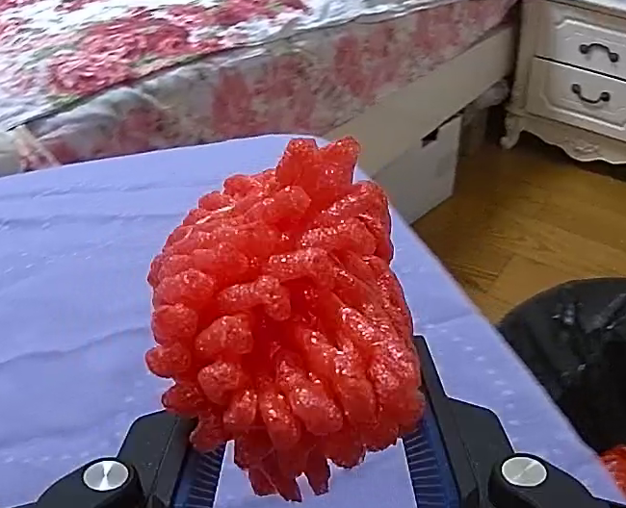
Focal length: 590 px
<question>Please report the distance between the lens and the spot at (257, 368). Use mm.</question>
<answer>83 mm</answer>
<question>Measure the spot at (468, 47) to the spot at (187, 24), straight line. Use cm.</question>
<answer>87.8 cm</answer>
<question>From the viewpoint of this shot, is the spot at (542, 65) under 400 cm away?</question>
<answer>yes</answer>
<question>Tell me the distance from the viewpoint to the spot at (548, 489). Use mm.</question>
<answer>74 mm</answer>
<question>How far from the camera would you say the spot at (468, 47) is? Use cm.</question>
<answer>139.3 cm</answer>
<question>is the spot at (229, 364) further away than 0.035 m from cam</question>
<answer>yes</answer>
